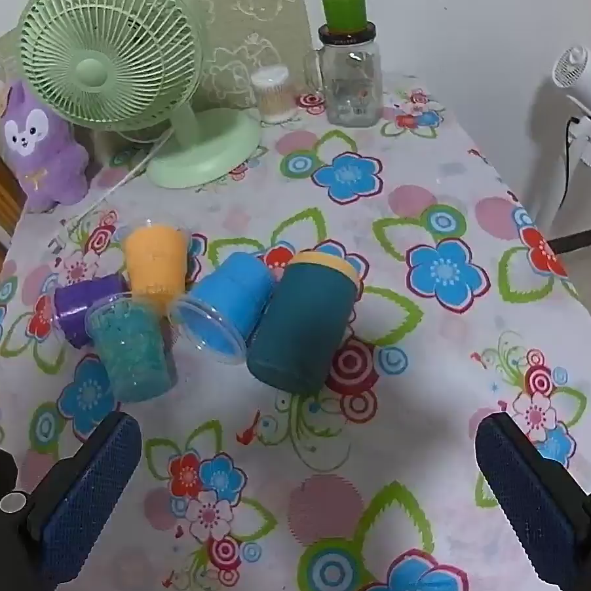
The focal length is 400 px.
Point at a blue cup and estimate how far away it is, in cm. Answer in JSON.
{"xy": [221, 309], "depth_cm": 31.2}
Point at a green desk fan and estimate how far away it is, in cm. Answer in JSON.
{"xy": [112, 40], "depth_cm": 28.1}
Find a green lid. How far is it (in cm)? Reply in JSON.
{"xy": [344, 7], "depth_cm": 38.2}
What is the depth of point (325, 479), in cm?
28.9
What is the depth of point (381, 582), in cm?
23.8
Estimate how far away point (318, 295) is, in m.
0.314
